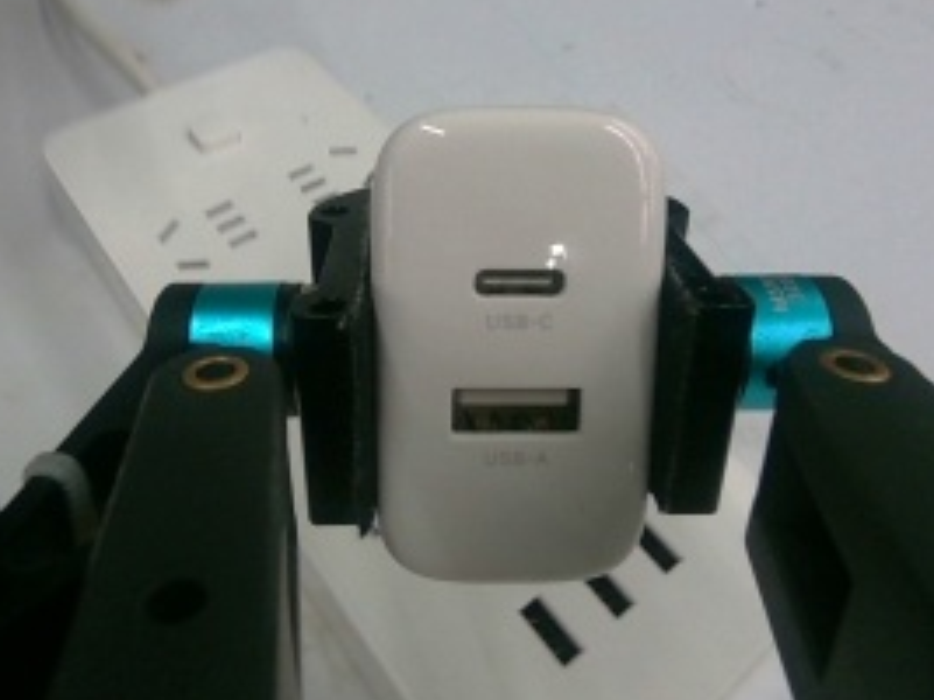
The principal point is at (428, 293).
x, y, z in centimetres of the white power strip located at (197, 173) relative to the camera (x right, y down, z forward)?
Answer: (-6.4, -3.3, 21.0)
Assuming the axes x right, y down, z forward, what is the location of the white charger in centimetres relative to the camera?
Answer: (1.1, -1.2, 9.4)
